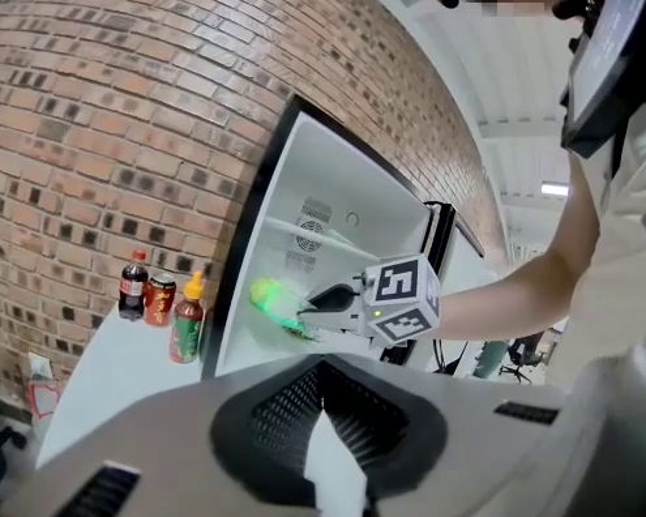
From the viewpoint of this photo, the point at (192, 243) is 47 centimeters away.
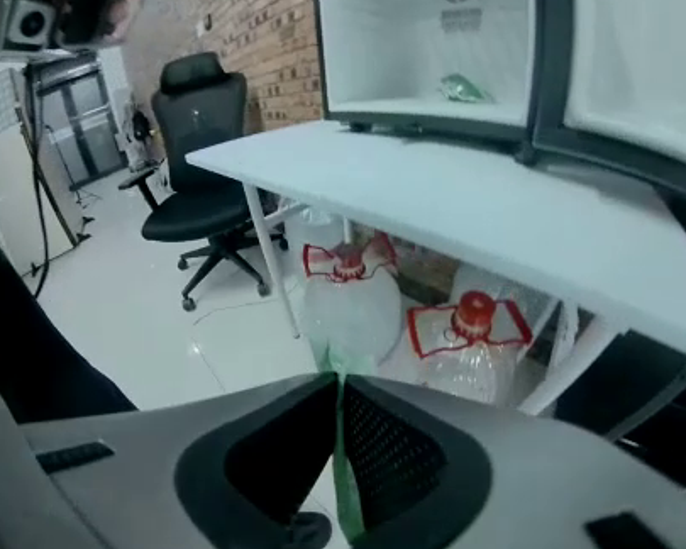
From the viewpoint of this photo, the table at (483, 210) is 18 centimeters away.
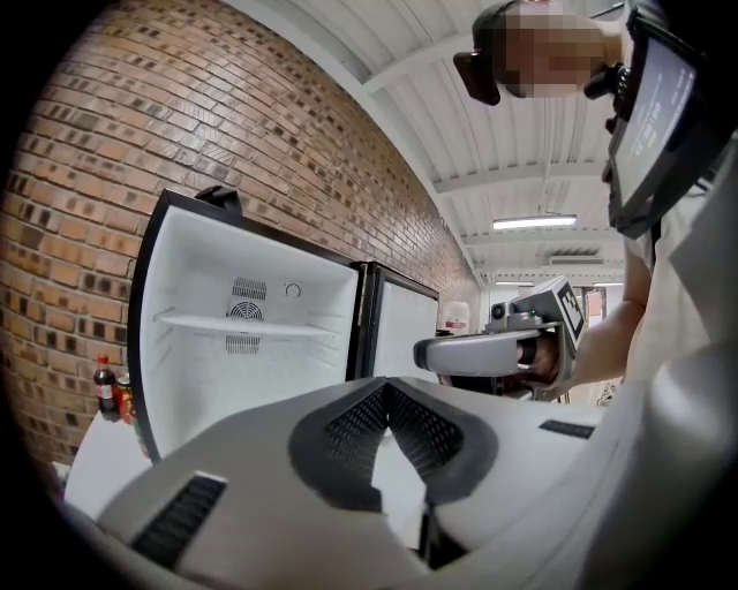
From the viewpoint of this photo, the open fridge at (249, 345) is 38 centimeters away.
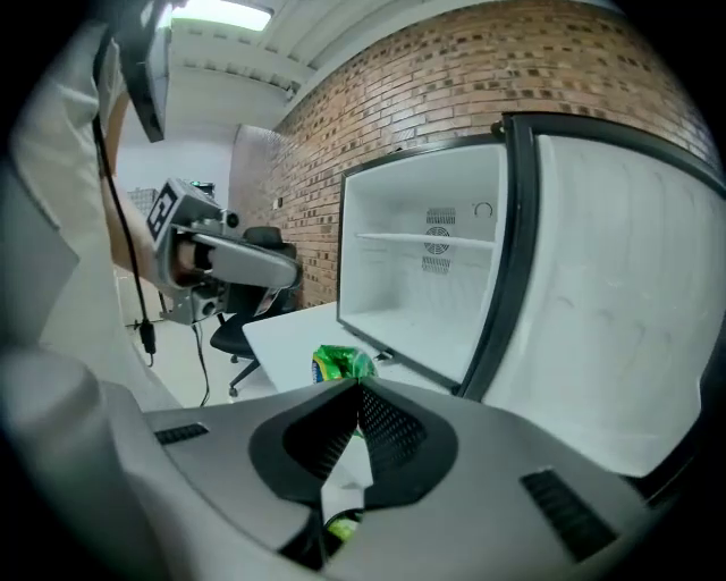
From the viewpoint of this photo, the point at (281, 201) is 151 centimeters away.
